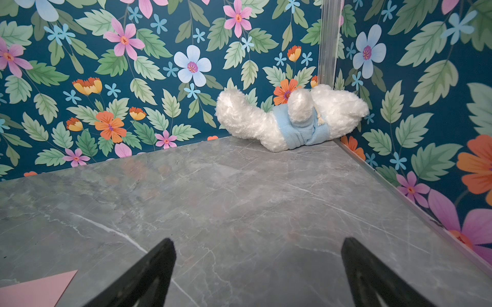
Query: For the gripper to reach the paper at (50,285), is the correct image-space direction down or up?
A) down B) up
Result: A
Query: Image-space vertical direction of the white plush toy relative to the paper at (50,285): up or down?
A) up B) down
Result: A
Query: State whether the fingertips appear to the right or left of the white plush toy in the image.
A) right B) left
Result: B
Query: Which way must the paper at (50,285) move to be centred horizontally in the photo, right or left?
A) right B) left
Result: A
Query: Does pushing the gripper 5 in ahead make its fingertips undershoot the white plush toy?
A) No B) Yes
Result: B
